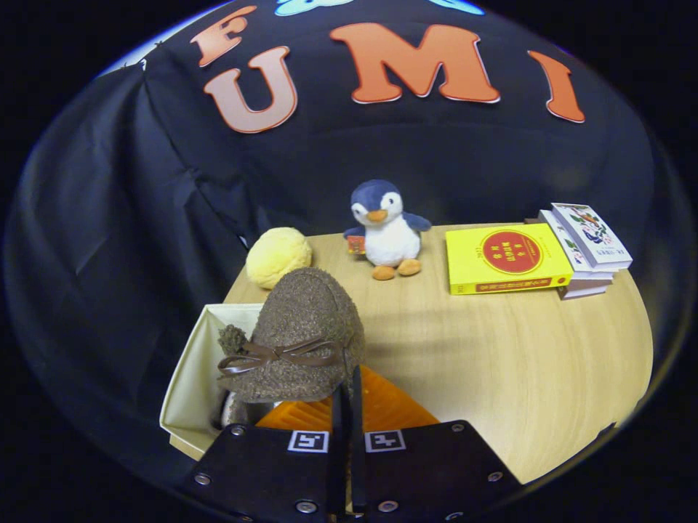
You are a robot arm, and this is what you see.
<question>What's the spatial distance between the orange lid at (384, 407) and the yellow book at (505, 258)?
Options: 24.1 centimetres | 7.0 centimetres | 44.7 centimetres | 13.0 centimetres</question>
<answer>44.7 centimetres</answer>
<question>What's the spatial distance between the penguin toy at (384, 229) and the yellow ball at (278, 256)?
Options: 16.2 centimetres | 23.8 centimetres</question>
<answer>23.8 centimetres</answer>
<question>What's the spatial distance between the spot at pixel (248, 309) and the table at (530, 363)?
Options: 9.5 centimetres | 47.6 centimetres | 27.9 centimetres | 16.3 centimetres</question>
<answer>47.6 centimetres</answer>
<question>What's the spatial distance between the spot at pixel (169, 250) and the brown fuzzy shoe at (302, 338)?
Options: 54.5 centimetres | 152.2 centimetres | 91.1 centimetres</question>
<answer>91.1 centimetres</answer>
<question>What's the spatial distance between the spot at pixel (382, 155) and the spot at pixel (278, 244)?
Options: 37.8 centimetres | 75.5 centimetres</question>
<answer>37.8 centimetres</answer>
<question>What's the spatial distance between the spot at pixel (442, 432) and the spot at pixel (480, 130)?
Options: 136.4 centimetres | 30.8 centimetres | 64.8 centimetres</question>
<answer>64.8 centimetres</answer>
